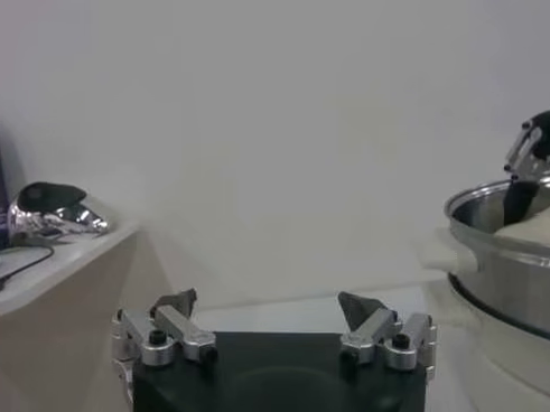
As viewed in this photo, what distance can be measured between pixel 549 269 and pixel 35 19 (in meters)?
0.86

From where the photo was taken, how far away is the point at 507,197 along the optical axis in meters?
0.41

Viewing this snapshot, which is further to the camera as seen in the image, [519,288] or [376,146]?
[376,146]

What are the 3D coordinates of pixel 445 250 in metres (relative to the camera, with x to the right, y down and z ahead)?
(0.156, 0.041, 0.347)

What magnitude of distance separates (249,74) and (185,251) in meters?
0.35

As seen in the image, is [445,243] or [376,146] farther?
[376,146]

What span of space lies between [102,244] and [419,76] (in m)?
0.60

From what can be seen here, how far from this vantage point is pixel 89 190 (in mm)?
714

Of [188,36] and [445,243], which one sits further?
[188,36]

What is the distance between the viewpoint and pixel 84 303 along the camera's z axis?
75.4cm

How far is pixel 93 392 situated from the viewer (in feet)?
2.58

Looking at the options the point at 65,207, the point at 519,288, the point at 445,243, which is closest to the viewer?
the point at 519,288

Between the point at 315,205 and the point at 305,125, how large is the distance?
144 millimetres

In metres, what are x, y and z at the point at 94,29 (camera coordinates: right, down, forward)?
(-0.335, -0.327, 0.668)

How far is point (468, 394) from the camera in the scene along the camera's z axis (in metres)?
0.40

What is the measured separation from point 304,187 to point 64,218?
0.44 meters

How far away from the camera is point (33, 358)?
2.576 feet

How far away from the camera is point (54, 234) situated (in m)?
0.64

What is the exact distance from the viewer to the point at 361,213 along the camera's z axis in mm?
680

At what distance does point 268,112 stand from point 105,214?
36.0 cm

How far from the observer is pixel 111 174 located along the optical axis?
70.6 cm

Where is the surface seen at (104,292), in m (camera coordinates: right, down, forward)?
(-0.356, 0.181, 0.746)

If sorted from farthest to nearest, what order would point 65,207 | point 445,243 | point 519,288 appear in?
point 65,207 > point 445,243 > point 519,288
